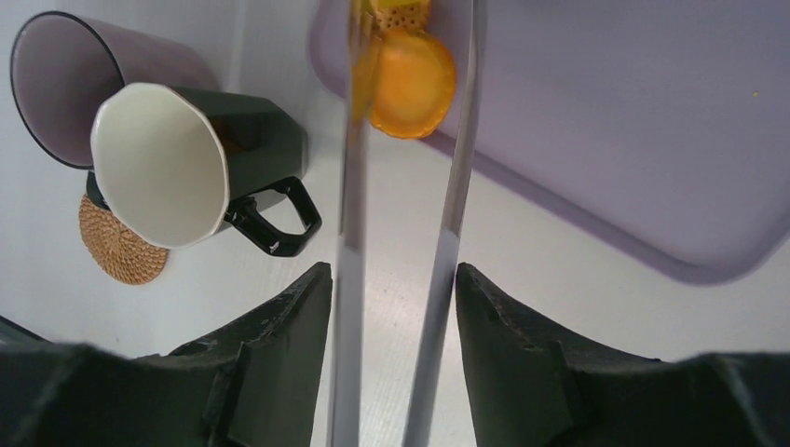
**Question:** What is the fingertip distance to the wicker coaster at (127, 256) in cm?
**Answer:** 33.4cm.

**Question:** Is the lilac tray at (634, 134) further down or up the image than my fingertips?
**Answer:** Up.

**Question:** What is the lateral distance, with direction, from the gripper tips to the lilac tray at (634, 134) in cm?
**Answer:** Right 14.1cm.

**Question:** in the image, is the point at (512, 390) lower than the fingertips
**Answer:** Yes.

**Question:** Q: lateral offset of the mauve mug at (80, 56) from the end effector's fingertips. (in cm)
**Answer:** Left 21.0cm.

